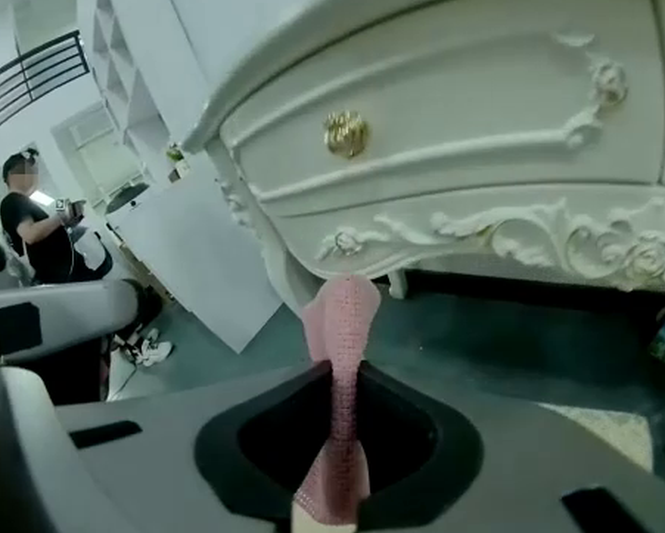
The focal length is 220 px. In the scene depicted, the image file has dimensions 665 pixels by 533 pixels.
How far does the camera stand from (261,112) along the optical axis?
158 mm

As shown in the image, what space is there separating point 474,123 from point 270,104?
5.81 inches

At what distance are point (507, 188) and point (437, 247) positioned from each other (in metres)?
0.072

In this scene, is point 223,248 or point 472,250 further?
point 223,248

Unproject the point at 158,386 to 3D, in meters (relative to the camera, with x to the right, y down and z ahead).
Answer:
(-1.038, 0.713, 1.066)

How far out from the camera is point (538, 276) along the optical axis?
52.1cm

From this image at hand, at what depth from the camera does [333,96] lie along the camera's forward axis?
127 millimetres

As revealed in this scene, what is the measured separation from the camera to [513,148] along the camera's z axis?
9.8 centimetres

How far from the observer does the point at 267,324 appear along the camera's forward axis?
3.651ft

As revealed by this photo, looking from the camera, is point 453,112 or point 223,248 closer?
point 453,112

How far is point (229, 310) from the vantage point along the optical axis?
38.88 inches

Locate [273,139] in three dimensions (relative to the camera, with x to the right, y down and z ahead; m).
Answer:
(-0.052, -0.108, 0.172)

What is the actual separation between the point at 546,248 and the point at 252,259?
3.476ft

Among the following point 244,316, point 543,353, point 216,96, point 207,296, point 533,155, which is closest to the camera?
point 533,155

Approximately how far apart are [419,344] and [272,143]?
2.357 ft

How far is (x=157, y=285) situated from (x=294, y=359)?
183.4cm

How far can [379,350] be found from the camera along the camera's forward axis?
0.738 metres

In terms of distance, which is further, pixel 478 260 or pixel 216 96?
pixel 478 260

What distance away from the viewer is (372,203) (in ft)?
0.576

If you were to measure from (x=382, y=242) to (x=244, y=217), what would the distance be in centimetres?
24.3

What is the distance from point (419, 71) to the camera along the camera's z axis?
9.6 cm

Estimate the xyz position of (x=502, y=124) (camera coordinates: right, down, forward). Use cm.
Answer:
(9.7, -8.1, 9.4)

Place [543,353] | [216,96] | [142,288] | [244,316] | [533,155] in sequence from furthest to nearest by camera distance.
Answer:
[142,288]
[244,316]
[543,353]
[216,96]
[533,155]
